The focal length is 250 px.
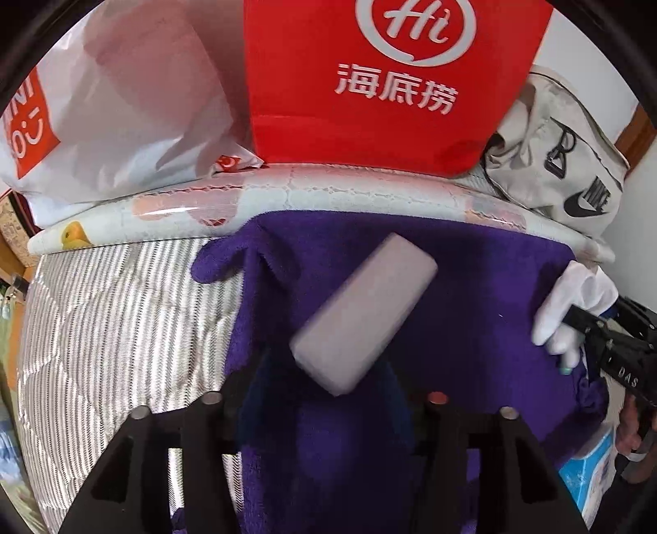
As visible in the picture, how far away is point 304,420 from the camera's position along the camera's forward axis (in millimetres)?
128

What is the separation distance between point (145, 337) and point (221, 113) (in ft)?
0.60

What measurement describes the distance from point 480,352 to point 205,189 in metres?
0.23

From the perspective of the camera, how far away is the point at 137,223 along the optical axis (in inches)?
5.55

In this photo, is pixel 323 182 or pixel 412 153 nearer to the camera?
pixel 323 182

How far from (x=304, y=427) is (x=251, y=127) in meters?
0.23

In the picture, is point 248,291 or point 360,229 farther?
point 360,229

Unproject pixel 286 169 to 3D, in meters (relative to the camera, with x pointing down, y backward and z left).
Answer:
(-0.086, -0.172, 0.028)

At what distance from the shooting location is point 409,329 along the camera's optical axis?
15.8 centimetres

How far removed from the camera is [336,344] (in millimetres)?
100

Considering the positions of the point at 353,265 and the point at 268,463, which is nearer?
the point at 268,463

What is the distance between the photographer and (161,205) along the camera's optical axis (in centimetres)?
14.1

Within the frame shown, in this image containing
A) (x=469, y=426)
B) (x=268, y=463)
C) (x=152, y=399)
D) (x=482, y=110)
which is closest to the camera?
(x=469, y=426)

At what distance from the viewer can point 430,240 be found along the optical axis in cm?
16.3

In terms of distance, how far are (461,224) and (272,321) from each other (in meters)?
0.14

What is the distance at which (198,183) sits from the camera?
152mm

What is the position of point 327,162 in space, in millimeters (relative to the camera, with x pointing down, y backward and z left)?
(-111, -211, -3)

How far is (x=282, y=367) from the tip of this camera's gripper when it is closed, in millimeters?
27

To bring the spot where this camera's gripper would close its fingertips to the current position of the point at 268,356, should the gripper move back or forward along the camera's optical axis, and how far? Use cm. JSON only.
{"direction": "back", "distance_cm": 2.4}

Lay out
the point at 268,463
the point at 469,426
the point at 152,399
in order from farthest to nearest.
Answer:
the point at 152,399 → the point at 268,463 → the point at 469,426

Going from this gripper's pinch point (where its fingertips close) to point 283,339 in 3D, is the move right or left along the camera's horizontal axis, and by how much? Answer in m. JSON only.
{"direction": "left", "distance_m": 0.023}

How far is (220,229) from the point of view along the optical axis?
0.502ft

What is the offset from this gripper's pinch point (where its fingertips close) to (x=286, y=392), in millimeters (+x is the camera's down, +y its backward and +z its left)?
(25, -1, 21)

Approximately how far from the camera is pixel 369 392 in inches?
5.47

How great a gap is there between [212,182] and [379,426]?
191mm

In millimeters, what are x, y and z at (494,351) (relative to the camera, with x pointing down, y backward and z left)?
(51, -158, -132)
